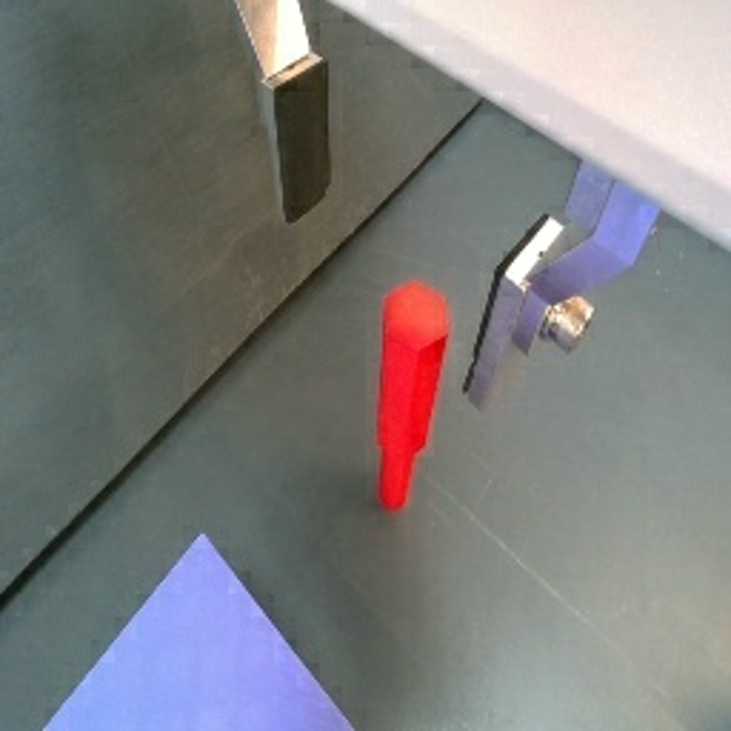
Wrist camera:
Which has the larger distance to the camera, the spot at (406, 438) or the spot at (678, 461)?
the spot at (678, 461)
What's the depth to the spot at (135, 112)? In meters, please.
0.222 m
How far off is the spot at (615, 366) from whoever took this picture? In meters, please.
0.262 m
What distance is the spot at (315, 329) from the camera at? In meters, please.
0.272 m
From the camera, how far is the spot at (381, 198)? In meters, please.
0.316 m
